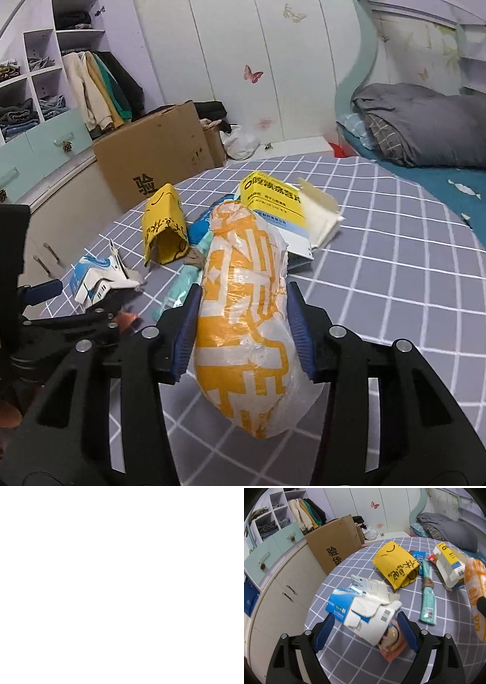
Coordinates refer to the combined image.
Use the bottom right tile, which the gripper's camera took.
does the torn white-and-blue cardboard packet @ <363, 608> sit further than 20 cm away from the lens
no
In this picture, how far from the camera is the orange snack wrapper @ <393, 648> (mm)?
about 95 mm
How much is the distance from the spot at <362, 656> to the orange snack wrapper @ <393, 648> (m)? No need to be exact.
about 0.05 m
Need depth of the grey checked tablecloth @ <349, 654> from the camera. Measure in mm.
about 114 mm
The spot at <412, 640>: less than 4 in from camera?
yes
